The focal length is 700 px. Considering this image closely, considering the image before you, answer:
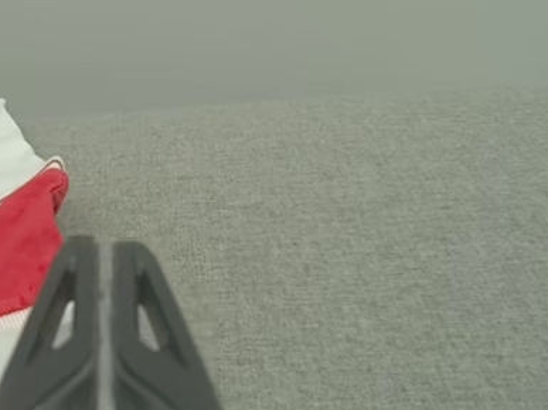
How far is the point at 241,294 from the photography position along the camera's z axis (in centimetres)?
23.0

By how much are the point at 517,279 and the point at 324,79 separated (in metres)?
0.438

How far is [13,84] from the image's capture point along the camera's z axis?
0.604 metres

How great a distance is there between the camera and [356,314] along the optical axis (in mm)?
229

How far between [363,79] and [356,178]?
397 millimetres

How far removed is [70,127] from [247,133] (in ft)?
0.271

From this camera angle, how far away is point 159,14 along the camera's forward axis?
0.594 metres

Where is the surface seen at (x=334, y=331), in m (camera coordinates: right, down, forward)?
(0.017, 0.038, 0.223)

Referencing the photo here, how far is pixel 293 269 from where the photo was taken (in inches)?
9.57

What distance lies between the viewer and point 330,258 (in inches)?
9.85

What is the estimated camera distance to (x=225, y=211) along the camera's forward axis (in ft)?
0.873

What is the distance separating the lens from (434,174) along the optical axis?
30.0 cm

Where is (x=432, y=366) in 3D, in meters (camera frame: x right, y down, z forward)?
(0.043, 0.046, 0.217)

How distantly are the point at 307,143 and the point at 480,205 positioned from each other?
73mm

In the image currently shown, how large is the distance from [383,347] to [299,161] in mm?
104

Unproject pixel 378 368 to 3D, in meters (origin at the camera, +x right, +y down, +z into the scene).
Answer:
(0.028, 0.046, 0.213)

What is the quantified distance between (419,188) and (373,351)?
0.297ft

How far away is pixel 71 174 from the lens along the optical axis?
0.931 feet
